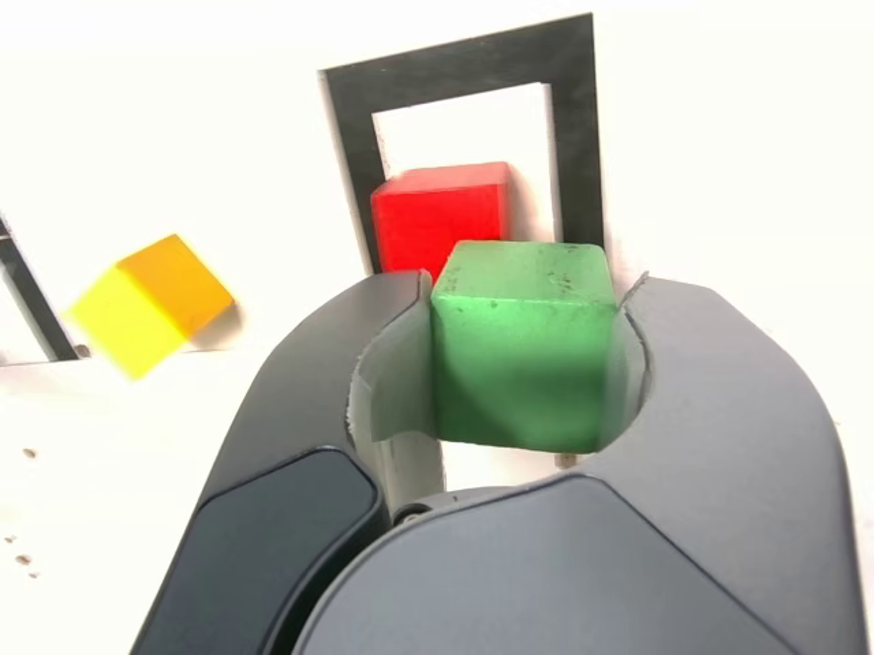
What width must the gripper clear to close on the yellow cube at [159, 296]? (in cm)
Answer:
5.4cm
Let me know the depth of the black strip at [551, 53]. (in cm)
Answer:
17.6cm
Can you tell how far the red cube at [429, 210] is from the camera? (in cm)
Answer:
16.7cm
